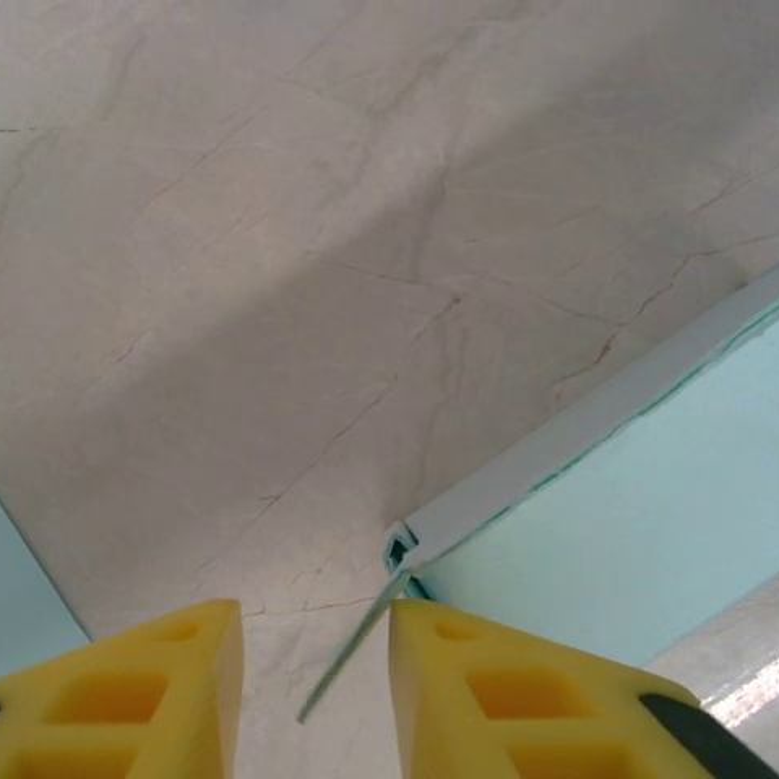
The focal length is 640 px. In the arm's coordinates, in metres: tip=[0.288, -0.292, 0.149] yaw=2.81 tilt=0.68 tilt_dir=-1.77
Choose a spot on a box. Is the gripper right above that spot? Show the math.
Box: at (677, 489)
Going straight down, the gripper lands at: (353, 576)
Offset right in the image ≈ 0.061 m
Offset up in the image ≈ 0.021 m
Image right, in the arm's axes = (cos(yaw), sin(yaw)) = (cos(2.81), sin(2.81)) = (-0.946, 0.326)
Image up, in the arm's axes = (-sin(yaw), cos(yaw)) = (-0.326, -0.946)
Move = offset right × image right + offset up × image up = 0.061 × (-0.946, 0.326) + 0.021 × (-0.326, -0.946) = (-0.065, 0.000) m
Target = tip + move = (0.288, -0.292) + (-0.065, 0.000) = (0.223, -0.292) m
Length of the move = √((-0.065)² + 0.000²) = 0.065 m
Lined up (within 0.02 m)? 0.065 ≥ 0.02, so no
